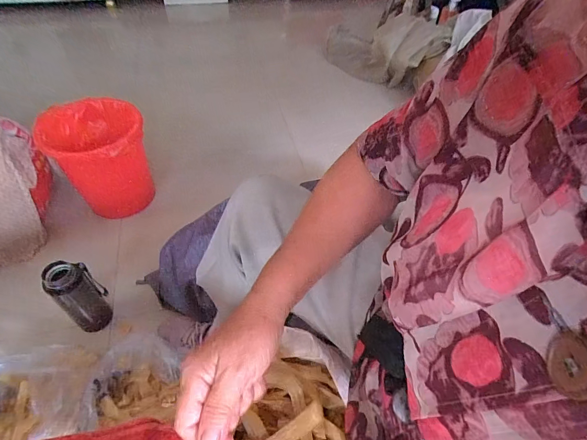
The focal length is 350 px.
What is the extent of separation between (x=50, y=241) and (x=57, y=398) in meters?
0.46

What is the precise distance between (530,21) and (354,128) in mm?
1446

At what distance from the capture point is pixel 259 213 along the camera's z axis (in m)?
0.48

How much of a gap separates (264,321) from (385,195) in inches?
6.84

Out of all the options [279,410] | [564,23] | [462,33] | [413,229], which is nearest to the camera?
[564,23]

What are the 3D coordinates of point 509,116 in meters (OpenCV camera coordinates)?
(0.133, -0.064, 0.215)

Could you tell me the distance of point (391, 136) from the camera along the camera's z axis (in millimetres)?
322

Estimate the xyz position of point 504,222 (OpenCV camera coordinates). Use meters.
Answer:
(0.124, 0.002, 0.205)

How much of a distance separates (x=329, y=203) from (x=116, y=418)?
1.936ft

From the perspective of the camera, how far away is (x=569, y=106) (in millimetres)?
166

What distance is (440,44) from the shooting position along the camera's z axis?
1.38m

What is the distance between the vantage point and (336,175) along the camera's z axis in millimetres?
359

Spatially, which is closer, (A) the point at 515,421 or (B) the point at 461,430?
(A) the point at 515,421

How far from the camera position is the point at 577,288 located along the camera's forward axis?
168mm

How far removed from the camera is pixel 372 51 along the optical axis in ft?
5.11

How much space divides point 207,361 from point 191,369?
0.044 feet

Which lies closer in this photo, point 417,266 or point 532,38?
point 532,38

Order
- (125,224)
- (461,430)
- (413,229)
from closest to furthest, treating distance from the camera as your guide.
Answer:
(461,430), (413,229), (125,224)

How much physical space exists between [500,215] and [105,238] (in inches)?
40.13

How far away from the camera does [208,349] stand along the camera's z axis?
0.885 ft

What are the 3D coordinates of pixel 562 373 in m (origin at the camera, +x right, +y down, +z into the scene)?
(0.131, 0.075, 0.169)

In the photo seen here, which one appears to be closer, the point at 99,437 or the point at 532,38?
the point at 532,38

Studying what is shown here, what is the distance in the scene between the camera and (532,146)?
19.8cm
